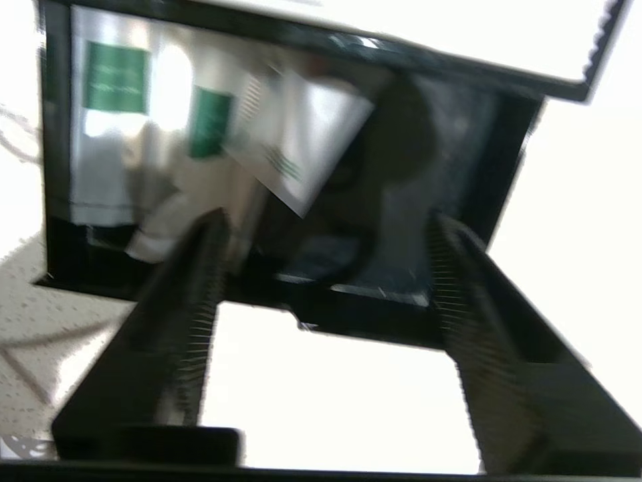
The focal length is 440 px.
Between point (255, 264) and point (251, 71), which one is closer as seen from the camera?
point (251, 71)

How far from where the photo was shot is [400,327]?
227 mm

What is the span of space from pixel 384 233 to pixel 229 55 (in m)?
0.12

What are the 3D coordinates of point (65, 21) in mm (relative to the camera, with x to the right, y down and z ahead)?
(-106, -91, 172)

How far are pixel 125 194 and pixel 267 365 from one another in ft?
0.46

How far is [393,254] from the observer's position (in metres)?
0.25

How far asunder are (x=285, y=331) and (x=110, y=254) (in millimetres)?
113

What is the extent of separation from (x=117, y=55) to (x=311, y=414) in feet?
0.80

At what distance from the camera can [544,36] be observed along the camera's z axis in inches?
6.51

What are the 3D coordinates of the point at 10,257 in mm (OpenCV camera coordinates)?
(-186, 10, 246)

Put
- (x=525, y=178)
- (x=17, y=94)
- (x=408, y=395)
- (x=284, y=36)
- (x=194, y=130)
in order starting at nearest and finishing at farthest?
(x=284, y=36) → (x=194, y=130) → (x=17, y=94) → (x=525, y=178) → (x=408, y=395)

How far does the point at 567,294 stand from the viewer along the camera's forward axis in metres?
0.28

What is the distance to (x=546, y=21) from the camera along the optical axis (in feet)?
0.54

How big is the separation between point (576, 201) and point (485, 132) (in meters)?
0.08

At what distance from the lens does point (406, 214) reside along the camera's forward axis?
23.9 centimetres

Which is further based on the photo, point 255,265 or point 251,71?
point 255,265

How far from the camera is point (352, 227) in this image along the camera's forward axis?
0.787 ft

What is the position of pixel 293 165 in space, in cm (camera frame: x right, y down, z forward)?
(-1.3, -3.6, 20.1)

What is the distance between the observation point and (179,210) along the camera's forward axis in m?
0.20

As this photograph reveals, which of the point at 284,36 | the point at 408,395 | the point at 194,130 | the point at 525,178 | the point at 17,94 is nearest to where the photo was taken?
the point at 284,36

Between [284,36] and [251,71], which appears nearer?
[284,36]

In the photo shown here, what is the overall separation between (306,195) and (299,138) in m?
0.03

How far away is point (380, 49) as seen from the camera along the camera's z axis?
0.527 ft
